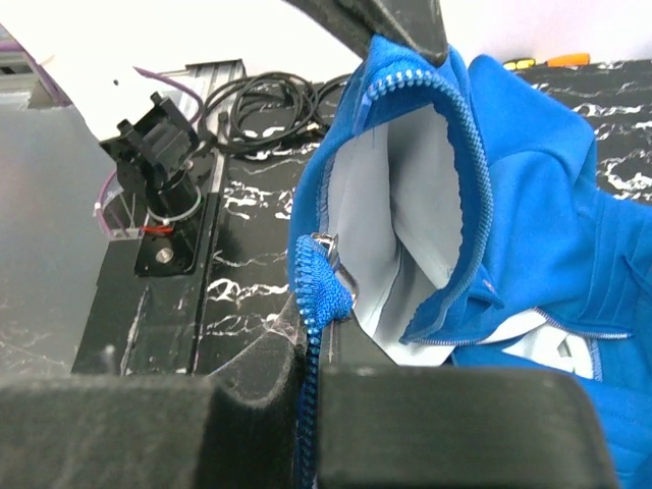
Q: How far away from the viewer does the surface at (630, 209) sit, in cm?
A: Around 42.0 centimetres.
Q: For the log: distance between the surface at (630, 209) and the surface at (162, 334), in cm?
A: Around 49.0 centimetres.
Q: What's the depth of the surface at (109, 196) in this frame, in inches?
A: Around 23.6 inches.
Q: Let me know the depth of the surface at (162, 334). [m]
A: Around 0.468 metres.
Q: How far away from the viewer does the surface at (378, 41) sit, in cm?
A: Around 12.0 centimetres.
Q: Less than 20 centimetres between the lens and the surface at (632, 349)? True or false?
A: False.
